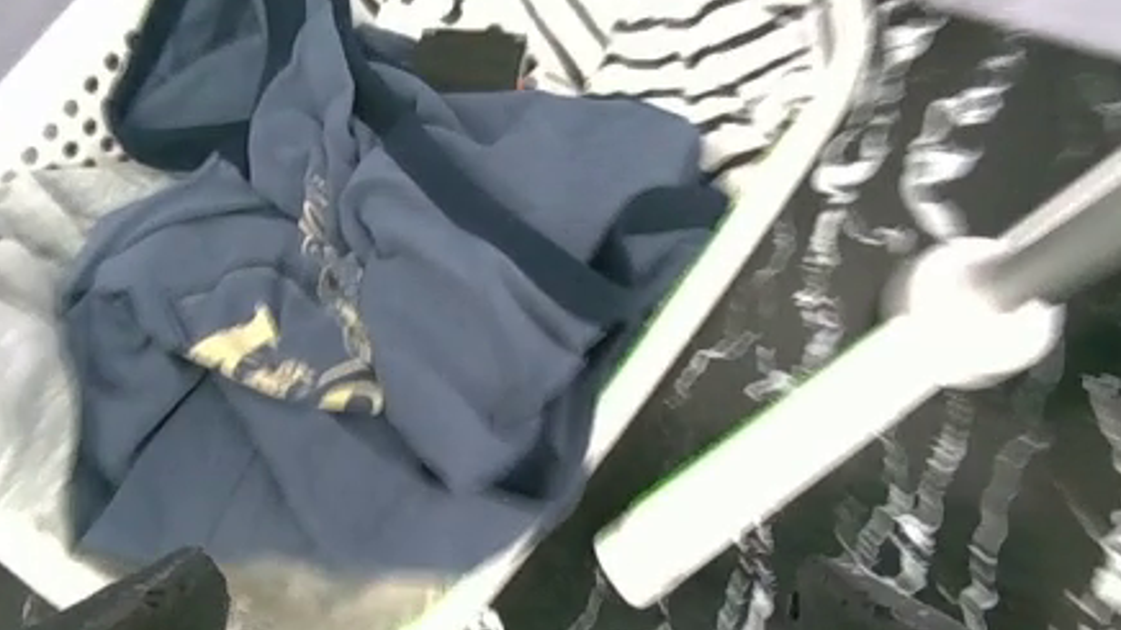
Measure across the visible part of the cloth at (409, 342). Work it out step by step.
Physical size ≈ 17.7 cm
Edges: (139, 202), (584, 434)
Size in pixels = √((584 − 139)² + (434 − 202)²) = 502 px
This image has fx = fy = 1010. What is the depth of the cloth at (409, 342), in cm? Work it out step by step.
Distance from the camera = focal length × physical size ÷ size in pixels = 1010 × 17.7 ÷ 502 = 35.6 cm
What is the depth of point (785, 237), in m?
0.437
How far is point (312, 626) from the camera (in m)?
0.330
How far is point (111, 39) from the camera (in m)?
0.366
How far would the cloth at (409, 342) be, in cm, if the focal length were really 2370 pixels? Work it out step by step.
Distance from the camera = focal length × physical size ÷ size in pixels = 2370 × 17.7 ÷ 502 = 83.6 cm
